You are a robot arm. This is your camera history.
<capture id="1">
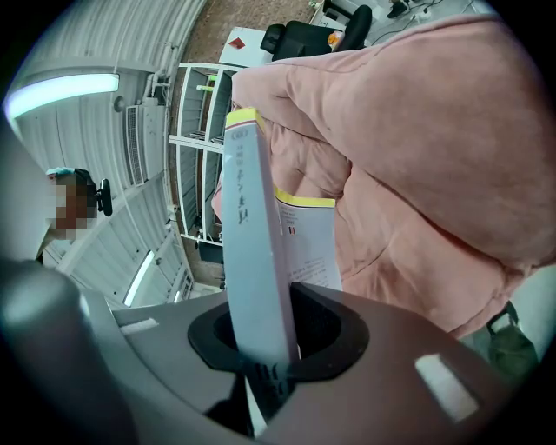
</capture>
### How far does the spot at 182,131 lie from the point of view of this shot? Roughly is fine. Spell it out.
one hundred thirty-seven centimetres

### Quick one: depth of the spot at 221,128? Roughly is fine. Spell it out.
one hundred eighty-four centimetres

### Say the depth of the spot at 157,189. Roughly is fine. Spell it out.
two hundred forty-seven centimetres

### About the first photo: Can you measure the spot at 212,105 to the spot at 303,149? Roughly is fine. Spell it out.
one hundred sixty-eight centimetres

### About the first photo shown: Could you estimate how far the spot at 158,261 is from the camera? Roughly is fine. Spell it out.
two hundred fifty-five centimetres

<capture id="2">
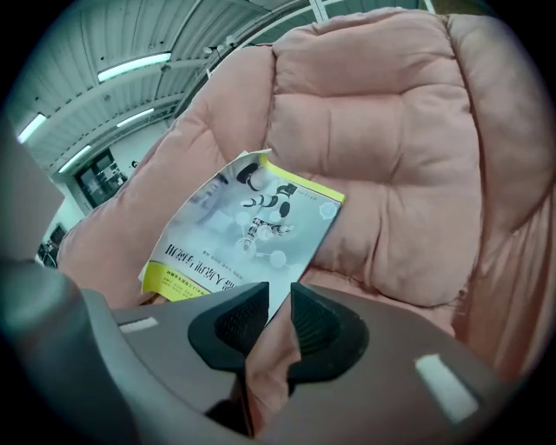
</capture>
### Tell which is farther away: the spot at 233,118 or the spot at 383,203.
the spot at 233,118

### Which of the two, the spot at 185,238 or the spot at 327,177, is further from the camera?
the spot at 327,177

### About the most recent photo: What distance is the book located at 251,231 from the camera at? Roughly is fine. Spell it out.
nineteen centimetres

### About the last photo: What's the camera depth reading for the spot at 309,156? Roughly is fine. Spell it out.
twenty-one centimetres

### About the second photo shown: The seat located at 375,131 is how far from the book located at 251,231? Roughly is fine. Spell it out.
twenty-three centimetres

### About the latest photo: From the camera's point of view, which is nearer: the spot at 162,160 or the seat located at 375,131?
the seat located at 375,131

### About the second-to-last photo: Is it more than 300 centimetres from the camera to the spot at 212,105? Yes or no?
no

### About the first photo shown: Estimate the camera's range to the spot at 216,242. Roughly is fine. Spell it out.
two hundred ninety-one centimetres

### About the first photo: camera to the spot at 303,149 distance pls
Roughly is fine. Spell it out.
thirty-eight centimetres

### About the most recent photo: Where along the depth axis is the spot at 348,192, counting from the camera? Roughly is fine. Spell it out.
eighteen centimetres

